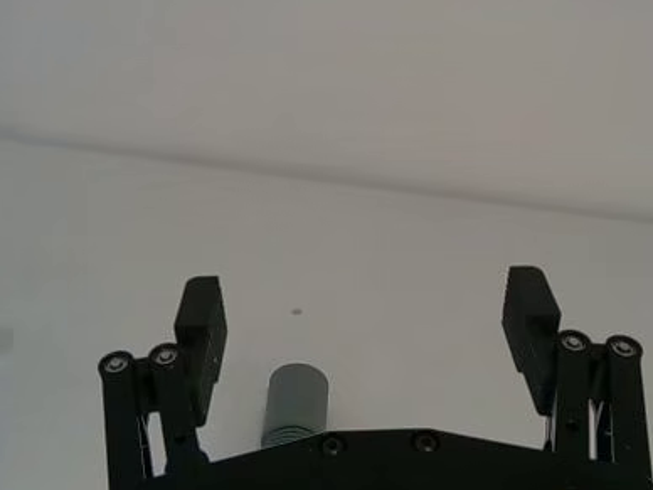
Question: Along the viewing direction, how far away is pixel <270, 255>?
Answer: 40.3 centimeters

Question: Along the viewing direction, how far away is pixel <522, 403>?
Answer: 31.9 centimeters

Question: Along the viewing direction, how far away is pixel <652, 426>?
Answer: 30.8 centimeters

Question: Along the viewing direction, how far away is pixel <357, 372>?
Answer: 33.1 centimeters

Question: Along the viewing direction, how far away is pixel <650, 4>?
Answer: 35.9 centimeters

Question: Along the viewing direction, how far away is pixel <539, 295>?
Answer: 15.9 centimeters

